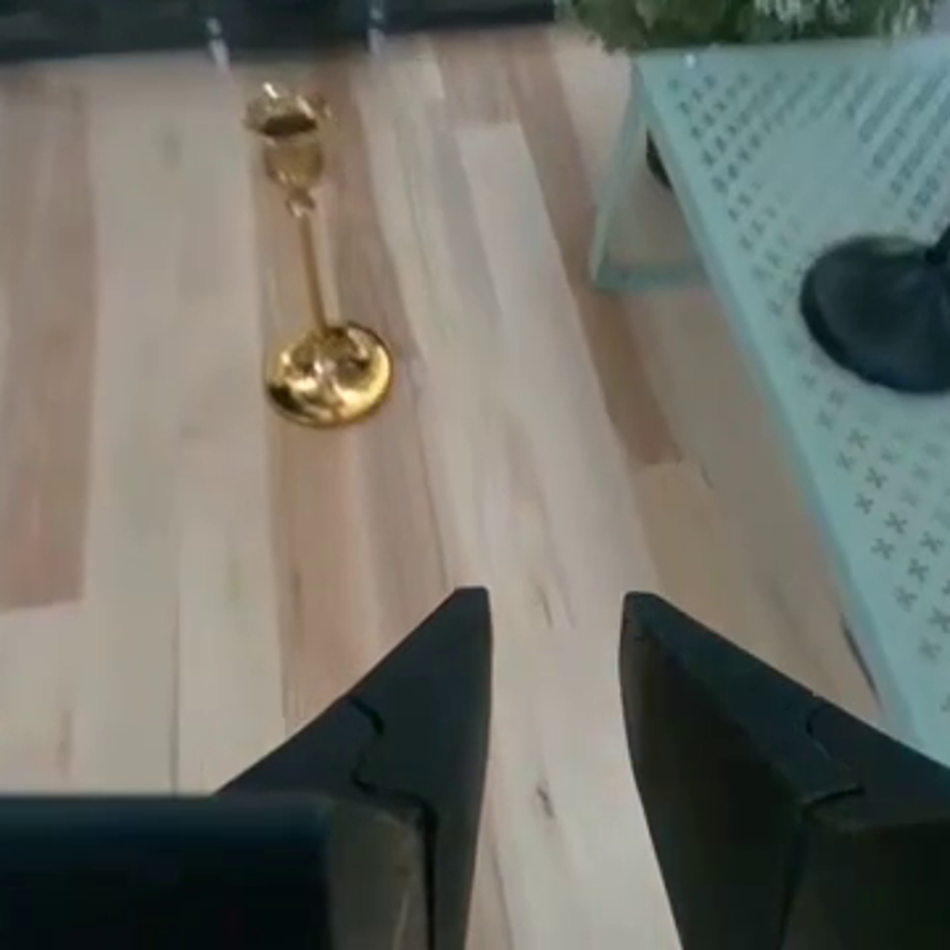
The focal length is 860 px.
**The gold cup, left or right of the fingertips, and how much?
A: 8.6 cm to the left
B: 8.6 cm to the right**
A: 8.6 cm to the left

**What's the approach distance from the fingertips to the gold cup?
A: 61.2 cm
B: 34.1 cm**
B: 34.1 cm

